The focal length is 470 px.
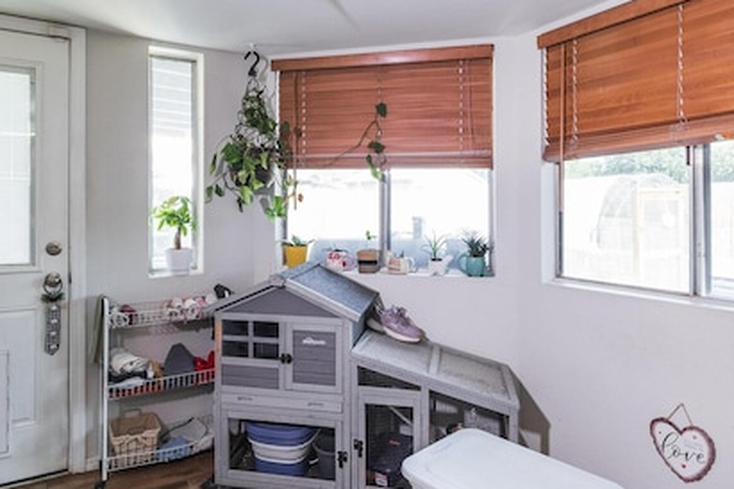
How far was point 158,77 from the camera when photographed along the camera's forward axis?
2487 mm

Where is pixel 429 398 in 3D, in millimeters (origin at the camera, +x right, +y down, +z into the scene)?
(261, 649, 2082)

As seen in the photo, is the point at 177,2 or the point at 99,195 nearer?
the point at 177,2

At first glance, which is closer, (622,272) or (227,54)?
(622,272)

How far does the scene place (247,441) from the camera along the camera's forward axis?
2.41 m

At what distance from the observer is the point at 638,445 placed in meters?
2.05

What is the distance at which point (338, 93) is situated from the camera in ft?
8.50

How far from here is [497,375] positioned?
2.27 metres

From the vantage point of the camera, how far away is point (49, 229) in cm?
222

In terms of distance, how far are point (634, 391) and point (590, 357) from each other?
0.21m

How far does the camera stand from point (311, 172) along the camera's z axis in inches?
106

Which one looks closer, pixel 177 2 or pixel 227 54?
pixel 177 2

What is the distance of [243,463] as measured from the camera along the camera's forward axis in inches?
91.8

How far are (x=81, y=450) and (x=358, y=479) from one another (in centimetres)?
138

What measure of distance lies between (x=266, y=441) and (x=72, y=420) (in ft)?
3.24

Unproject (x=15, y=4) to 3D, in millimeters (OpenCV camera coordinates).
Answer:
(-1548, -1058, 1935)

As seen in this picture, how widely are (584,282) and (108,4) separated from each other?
8.19ft

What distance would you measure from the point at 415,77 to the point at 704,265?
1553mm

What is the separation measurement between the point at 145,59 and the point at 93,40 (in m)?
0.25

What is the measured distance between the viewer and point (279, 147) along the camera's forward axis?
2569 millimetres

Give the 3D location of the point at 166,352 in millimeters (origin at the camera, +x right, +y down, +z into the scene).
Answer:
(-1080, 572, 2544)
